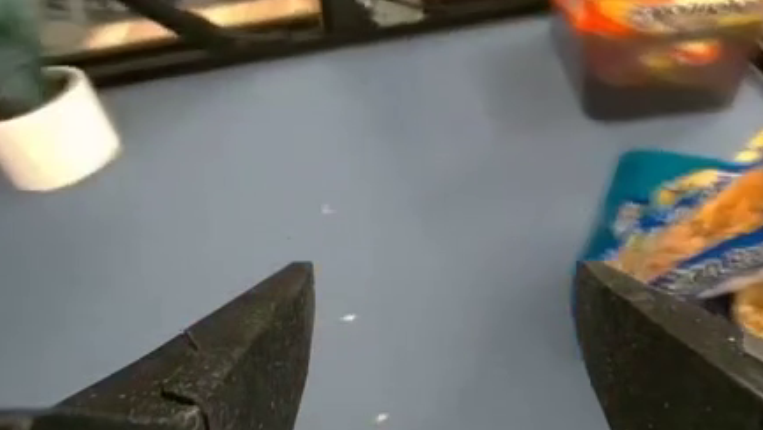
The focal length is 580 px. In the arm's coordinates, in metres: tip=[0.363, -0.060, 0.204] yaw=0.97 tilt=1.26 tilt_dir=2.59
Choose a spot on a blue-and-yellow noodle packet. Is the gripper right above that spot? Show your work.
Blue-and-yellow noodle packet: pixel (737, 224)
Where the gripper would land: below the image
Gap right in the image ≈ 0.109 m
Gap up in the image ≈ 0.097 m
Image right, in the arm's axes = (cos(yaw), sin(yaw)) = (cos(0.97), sin(0.97)) = (0.565, 0.825)
Image up, in the arm's axes = (-sin(yaw), cos(yaw)) = (-0.825, 0.565)
Move = gap right × image right + gap up × image up = 0.109 × (0.565, 0.825) + 0.097 × (-0.825, 0.565) = (-0.018, 0.145) m
New position = tip + move = (0.363, -0.060) + (-0.018, 0.145) = (0.345, 0.085) m
Length of the move = √((-0.018)² + 0.145²) = 0.146 m
Lined up (within 0.02 m)? 0.146 ≥ 0.02, so no
